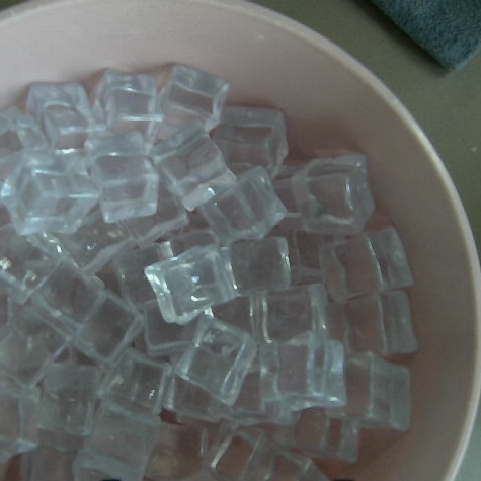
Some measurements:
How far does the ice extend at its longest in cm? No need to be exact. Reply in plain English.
3 cm.
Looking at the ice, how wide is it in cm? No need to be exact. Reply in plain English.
The ice: about 2 cm.
